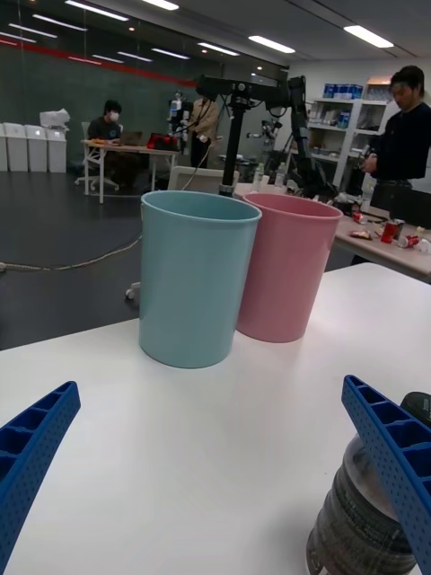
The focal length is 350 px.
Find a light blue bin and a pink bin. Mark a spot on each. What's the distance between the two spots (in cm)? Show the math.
Light blue bin: at (195, 262), depth ≈ 43.6 cm
Pink bin: at (291, 250), depth ≈ 52.7 cm
Offset across the image ≈ 14.1 cm
Depth offset = 52.7 - 43.6 = 9.1 cm
Straight-line distance = sqrt(offset across the image^2 + depth offset^2) = sqrt(14.1^2 + 9.1^2) = 16.8 cm
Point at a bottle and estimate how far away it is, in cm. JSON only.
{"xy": [259, 172], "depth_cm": 264.7}
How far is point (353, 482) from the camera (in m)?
0.238
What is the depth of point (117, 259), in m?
3.088
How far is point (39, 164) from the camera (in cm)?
557.2
